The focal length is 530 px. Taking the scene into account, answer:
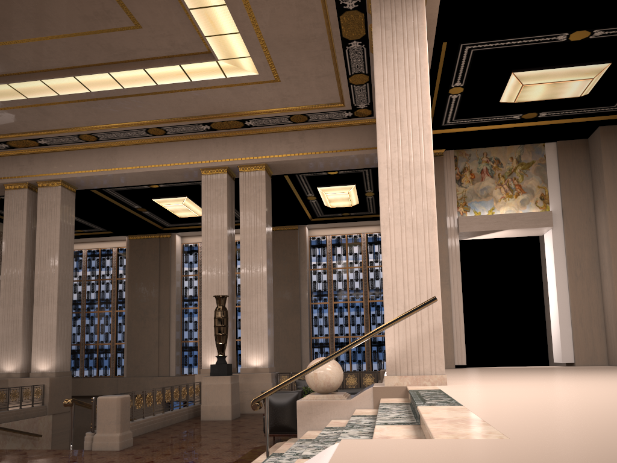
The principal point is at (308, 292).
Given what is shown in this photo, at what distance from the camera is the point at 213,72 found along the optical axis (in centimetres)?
1113

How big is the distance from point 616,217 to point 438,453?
11.7 metres

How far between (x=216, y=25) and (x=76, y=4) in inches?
93.6

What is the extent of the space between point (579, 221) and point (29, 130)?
547 inches

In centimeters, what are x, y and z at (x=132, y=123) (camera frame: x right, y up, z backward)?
(-445, 427, -1340)

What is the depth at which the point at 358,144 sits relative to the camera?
13.4 m

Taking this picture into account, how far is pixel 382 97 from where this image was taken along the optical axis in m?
6.89

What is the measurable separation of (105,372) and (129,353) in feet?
5.57

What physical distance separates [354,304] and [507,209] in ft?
28.1

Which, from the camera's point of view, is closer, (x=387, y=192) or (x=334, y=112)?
(x=387, y=192)

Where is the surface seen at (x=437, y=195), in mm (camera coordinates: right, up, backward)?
(3172, 2387, -13091)

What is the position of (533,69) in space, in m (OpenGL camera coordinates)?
(4.14, 4.11, -9.76)

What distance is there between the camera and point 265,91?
12.0m

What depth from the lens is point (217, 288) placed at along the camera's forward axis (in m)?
13.7

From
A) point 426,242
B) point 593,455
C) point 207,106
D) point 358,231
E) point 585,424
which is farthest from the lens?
point 358,231

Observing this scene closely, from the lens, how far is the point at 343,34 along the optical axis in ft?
32.1

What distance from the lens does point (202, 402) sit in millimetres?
11752

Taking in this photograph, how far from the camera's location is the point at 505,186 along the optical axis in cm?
1293

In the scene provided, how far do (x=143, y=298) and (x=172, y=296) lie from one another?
3.87 feet

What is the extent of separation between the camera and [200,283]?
21.5 meters

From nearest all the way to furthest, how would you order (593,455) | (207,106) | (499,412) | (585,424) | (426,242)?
(593,455) → (585,424) → (499,412) → (426,242) → (207,106)

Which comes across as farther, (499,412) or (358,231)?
(358,231)

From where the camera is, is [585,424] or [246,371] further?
[246,371]
